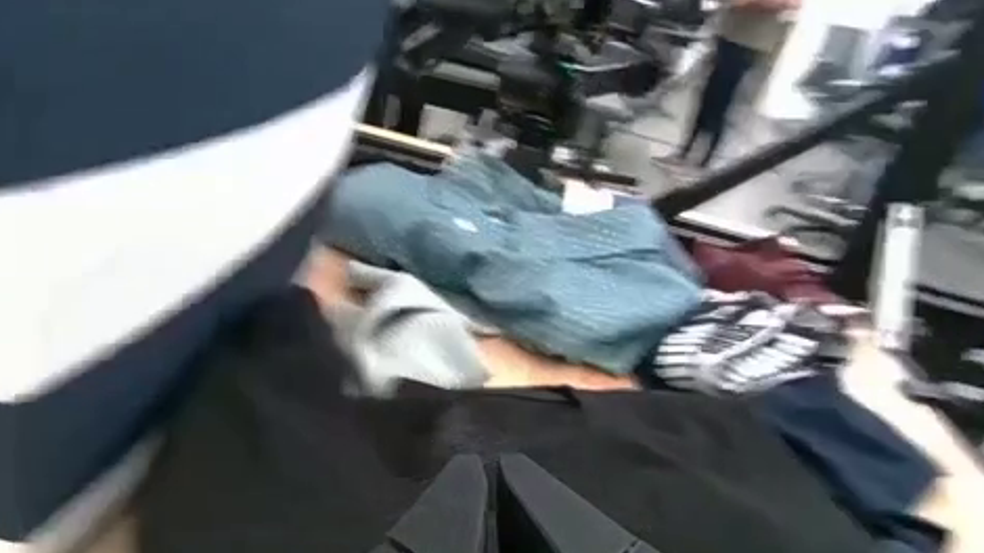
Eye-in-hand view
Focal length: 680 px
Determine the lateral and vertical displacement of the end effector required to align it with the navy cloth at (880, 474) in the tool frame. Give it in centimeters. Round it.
Right 26 cm, down 15 cm
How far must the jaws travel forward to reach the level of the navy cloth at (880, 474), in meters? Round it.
0.26 m
